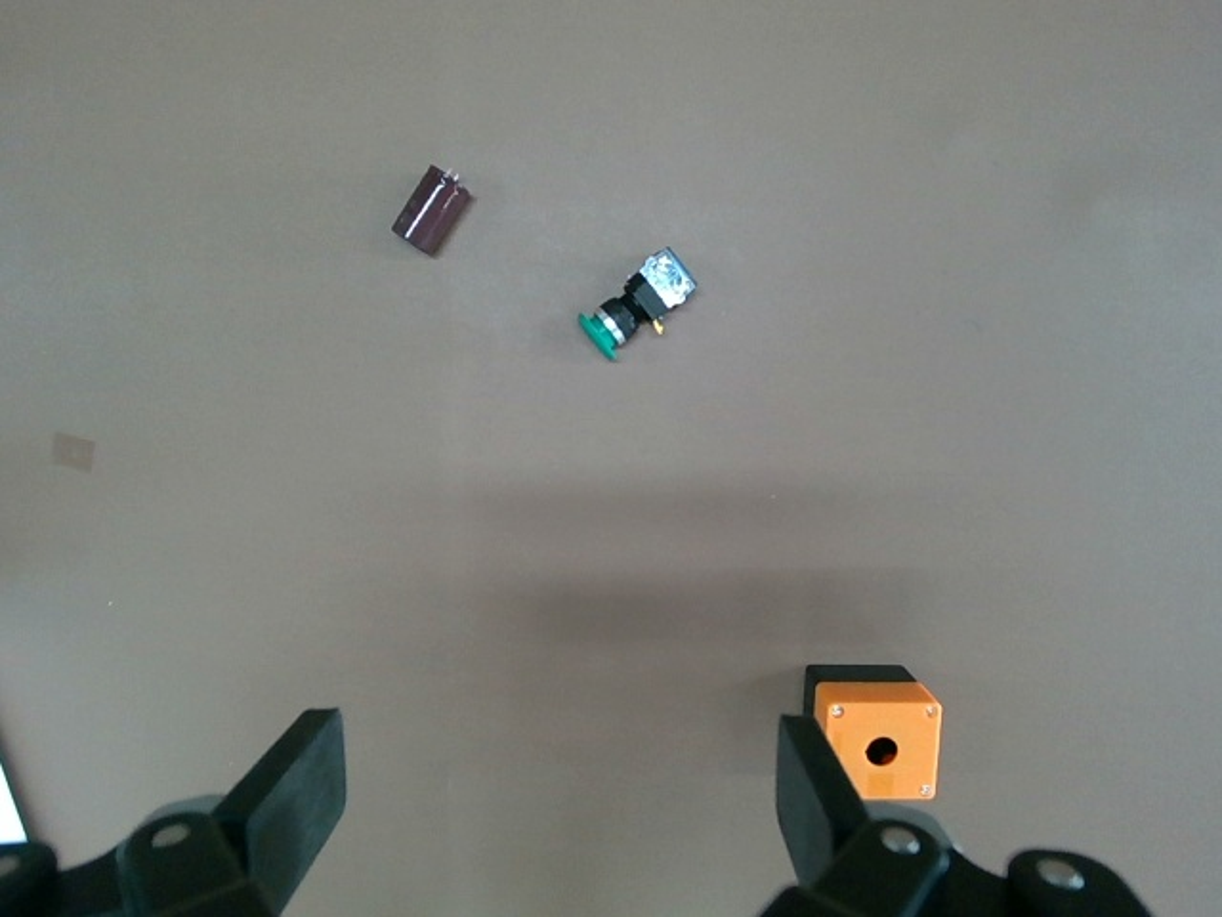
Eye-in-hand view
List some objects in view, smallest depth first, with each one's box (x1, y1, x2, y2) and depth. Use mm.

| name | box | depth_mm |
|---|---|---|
| dark brown cylindrical capacitor | [393, 164, 472, 256] | 484 |
| orange control box | [806, 680, 941, 800] | 498 |

